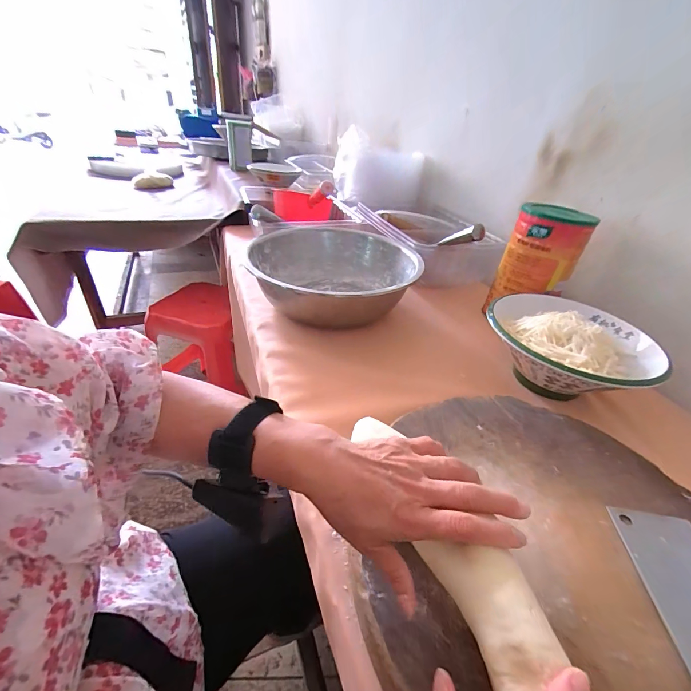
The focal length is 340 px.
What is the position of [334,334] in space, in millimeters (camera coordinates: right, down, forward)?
(-19, -20, 608)

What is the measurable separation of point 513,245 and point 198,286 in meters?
1.049

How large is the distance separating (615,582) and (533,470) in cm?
10.4

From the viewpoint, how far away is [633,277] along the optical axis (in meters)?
0.637

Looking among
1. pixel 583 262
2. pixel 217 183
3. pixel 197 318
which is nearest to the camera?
pixel 583 262

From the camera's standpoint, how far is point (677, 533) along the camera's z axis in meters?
0.309

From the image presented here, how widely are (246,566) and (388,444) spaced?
0.308m

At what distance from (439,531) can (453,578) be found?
1.24 inches

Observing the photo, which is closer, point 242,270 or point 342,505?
point 342,505

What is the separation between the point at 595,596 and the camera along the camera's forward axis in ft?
0.868

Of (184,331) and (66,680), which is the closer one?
(66,680)

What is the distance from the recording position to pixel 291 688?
0.736m

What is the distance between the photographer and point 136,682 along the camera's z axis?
23.2 cm

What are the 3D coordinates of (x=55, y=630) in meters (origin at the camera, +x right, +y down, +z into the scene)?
(-0.149, 0.146, 0.172)

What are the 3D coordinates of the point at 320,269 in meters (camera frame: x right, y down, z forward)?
(-0.060, -0.179, 0.786)

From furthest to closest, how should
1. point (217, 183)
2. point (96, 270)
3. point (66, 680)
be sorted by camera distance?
point (96, 270)
point (217, 183)
point (66, 680)

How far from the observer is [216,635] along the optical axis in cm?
40.9

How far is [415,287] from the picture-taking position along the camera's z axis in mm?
789

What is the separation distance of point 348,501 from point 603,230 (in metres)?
0.722

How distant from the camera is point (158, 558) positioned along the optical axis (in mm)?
362

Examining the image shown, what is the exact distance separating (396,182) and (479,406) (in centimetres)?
84.2

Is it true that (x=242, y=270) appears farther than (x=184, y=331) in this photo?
No

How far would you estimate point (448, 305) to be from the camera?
0.768 meters
